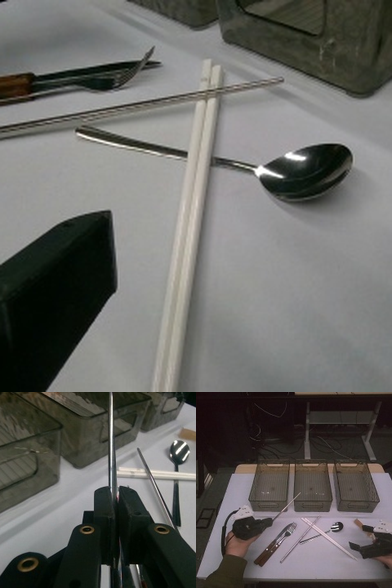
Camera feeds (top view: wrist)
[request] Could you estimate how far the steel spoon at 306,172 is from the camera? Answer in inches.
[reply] approximately 6.5 inches
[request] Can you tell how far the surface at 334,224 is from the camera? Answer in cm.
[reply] approximately 15.8 centimeters
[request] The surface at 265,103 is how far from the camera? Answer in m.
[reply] approximately 0.232 meters
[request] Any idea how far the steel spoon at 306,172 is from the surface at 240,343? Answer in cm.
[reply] approximately 8.2 centimeters
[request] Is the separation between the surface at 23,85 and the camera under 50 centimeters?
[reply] yes
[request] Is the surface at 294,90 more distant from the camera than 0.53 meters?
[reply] no
